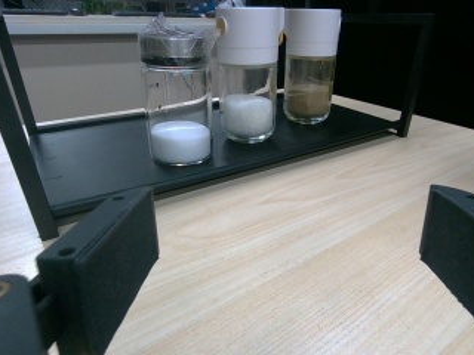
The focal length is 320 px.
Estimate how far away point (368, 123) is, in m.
0.418
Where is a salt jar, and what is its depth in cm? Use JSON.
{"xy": [175, 48], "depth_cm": 24.2}
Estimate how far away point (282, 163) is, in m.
0.322
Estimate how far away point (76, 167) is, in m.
0.276
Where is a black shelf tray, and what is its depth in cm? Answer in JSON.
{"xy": [94, 161], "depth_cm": 29.0}
